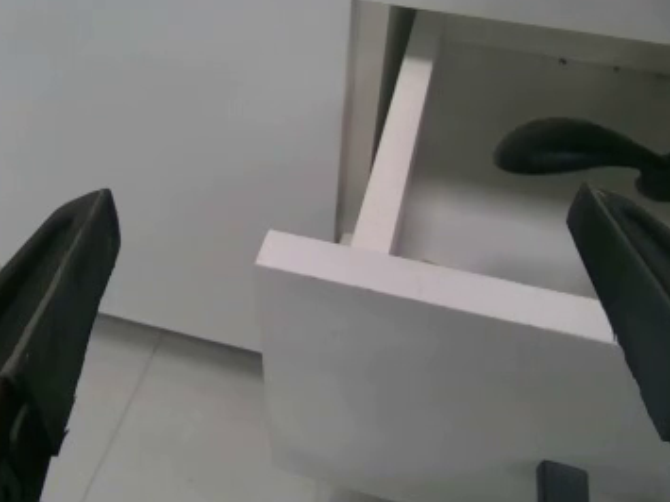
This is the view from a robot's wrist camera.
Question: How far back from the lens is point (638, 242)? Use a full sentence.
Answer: The camera is separated from point (638, 242) by 108 millimeters.

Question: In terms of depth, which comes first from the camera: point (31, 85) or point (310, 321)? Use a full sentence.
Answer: Looking at point (31, 85) and point (310, 321), the camera sits closer to point (310, 321).

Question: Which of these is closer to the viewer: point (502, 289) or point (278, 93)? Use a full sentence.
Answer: Depth-wise, of point (502, 289) and point (278, 93), the nearer is point (502, 289).

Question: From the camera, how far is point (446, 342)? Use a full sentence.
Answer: In camera coordinates, point (446, 342) has a depth of 226 millimeters.

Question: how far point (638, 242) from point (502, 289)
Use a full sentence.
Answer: Point (638, 242) and point (502, 289) are 108 millimeters apart.

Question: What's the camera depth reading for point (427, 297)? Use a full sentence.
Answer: In this image, the depth of point (427, 297) is roughly 210 millimeters.

